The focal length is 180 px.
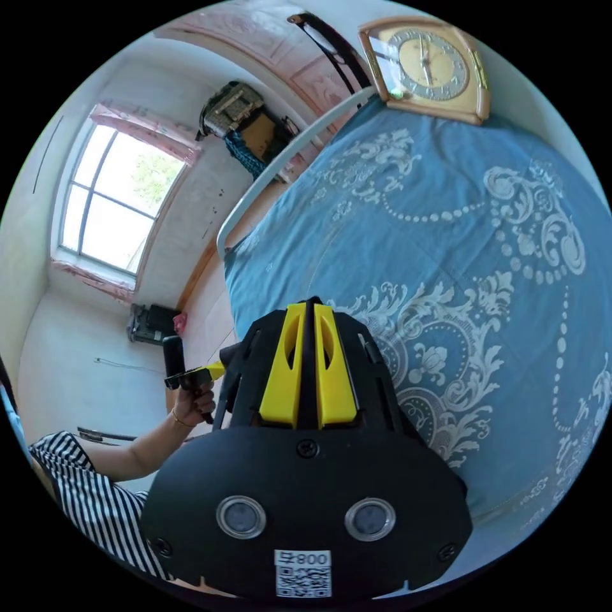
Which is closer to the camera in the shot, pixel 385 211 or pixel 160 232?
pixel 385 211

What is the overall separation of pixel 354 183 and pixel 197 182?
2.951 metres

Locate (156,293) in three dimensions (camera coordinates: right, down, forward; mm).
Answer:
(-3250, -372, 3008)

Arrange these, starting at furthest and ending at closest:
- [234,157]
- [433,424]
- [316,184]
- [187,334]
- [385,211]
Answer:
[187,334]
[234,157]
[316,184]
[385,211]
[433,424]

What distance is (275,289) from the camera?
0.492 meters

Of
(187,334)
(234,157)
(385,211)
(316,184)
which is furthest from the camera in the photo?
(187,334)

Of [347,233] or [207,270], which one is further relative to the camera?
[207,270]

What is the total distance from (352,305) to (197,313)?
10.461 feet

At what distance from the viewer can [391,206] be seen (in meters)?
0.331

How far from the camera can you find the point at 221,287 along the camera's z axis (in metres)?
2.370

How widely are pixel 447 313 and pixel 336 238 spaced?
293 mm

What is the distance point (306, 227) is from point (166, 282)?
3.846 metres

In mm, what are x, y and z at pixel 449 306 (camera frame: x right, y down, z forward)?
(222, -7, 231)

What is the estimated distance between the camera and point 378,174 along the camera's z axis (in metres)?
0.367

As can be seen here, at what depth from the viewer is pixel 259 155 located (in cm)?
159.3

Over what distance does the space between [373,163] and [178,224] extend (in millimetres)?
3285

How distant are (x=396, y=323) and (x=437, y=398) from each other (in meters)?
0.139

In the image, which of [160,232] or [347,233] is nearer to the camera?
[347,233]

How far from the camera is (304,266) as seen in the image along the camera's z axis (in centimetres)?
44.7

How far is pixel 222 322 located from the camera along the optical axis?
2.098 metres

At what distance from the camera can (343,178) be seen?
44.2 cm

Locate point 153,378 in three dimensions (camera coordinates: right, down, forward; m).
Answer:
(-3.269, 1.419, 2.787)

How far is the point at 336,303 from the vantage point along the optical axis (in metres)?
0.363
